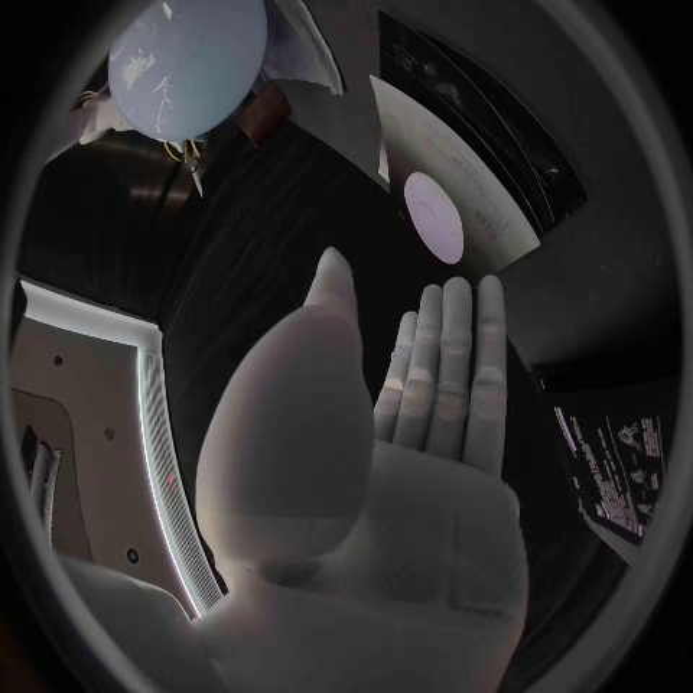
Prompt: Is the distance from the camera to the point at (199, 279) smaller than the distance from the camera to the point at (365, 301)? (yes/no)
Response: No.

Prompt: Tell me: the point at (238, 149) or the point at (451, 204), which is nearer the camera?
Response: The point at (451, 204).

Prompt: which is nearer, the point at (511, 283) or the point at (389, 275)
Response: The point at (511, 283).

